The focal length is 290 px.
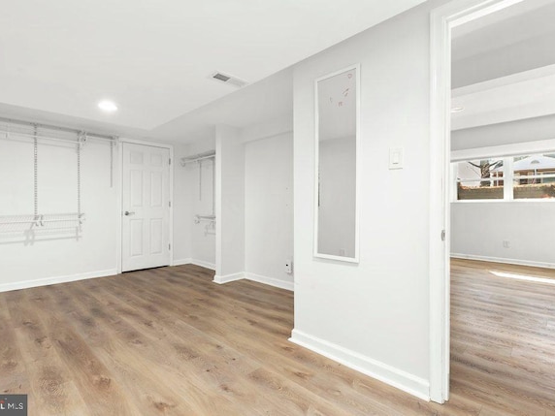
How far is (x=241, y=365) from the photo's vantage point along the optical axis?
2.02 meters

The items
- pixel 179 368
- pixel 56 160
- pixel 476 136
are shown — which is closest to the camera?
pixel 179 368

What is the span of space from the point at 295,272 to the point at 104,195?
375cm

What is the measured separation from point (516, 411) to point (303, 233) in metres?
1.59

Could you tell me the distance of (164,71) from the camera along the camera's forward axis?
224 cm

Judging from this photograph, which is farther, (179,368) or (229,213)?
(229,213)

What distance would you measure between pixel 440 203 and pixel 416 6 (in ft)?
3.79

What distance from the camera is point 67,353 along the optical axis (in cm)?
214

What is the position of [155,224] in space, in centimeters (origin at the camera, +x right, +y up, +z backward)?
(-222, -30, -518)

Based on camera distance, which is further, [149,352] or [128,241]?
[128,241]

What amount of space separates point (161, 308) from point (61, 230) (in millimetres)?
2319

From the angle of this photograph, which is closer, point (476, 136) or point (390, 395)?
point (390, 395)

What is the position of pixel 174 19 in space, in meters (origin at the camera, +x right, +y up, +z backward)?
(-0.58, 1.06, -1.60)

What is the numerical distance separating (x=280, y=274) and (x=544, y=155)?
17.7ft

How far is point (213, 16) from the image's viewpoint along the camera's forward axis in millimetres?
1582

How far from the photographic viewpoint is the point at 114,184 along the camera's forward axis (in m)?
4.70

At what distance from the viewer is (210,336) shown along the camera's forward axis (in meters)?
2.45

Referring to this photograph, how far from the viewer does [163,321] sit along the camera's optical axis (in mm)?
2772

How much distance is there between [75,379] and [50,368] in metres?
0.27

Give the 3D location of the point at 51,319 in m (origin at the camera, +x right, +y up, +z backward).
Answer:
(-2.22, -1.10, -2.78)

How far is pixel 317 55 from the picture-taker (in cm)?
224

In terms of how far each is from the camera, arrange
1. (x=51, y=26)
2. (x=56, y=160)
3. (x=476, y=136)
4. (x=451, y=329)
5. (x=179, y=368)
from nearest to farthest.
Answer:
1. (x=51, y=26)
2. (x=179, y=368)
3. (x=451, y=329)
4. (x=56, y=160)
5. (x=476, y=136)

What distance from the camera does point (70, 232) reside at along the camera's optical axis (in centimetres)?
425
